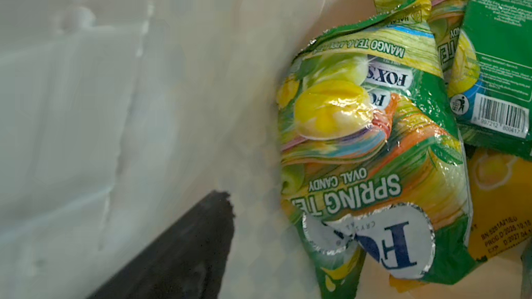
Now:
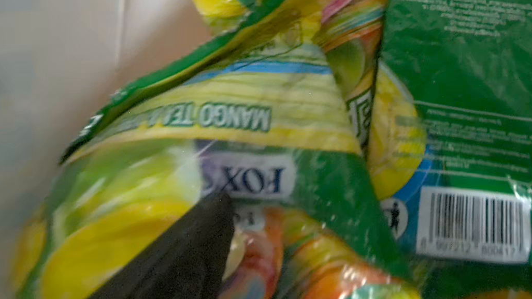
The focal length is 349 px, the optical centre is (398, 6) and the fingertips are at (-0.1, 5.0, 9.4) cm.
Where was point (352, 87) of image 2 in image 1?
[440, 40]
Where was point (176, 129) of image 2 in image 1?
[359, 49]
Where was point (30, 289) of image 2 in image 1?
[290, 107]
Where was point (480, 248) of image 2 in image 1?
[502, 127]
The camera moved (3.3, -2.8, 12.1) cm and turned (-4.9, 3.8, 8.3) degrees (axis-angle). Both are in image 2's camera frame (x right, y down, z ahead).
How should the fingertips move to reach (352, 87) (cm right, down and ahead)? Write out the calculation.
In image 1: (440, 40)
Lens distortion: small
Without the rotation = (440, 40) rotated by (4.9, -3.8, -8.3) degrees = (419, 5)
Parallax in y = 5 − 87 = -82 px
Pixels from centre = 5 − 6 = -1 px
Depth = (focal length × move down − pixels from centre × move ahead) ÷ parallax = (349 × (-2.8) − (-1) × 12.1) ÷ (-82) = (-977.2 − (-12.1)) ÷ (-82) = -965.1 ÷ (-82) = 11.8 cm
Right of the camera ≈ -1.6 cm
Down from the camera ≈ 2.5 cm
Offset = (right, down, depth) − fingertips = (-1.6, 2.5, 11.8) − (-0.1, 5.0, 9.4) = (-1.5, -2.5, 2.4) cm
Between the fingers? no
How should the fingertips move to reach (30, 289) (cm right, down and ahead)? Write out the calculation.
In image 1: (290, 107)
Lens distortion: small
Without the rotation = (290, 107) rotated by (4.9, -3.8, -8.3) degrees = (281, 93)
Parallax in x = 281 − 30 = 251 px
Pixels from centre = 281 − 398 = -117 px
Depth = (focal length × move right − pixels from centre × move ahead) ÷ parallax = (349 × 3.3 − (-117) × 12.1) ÷ 251 = (1151.7 − (-1415.7)) ÷ 251 = 2567.4 ÷ 251 = 10.2 cm
Right of the camera ≈ -10.8 cm
Down from the camera ≈ 7.8 cm
Offset = (right, down, depth) − fingertips = (-10.8, 7.8, 10.2) − (-0.1, 5.0, 9.4) = (-10.7, 2.8, 0.8) cm
Between the fingers? no
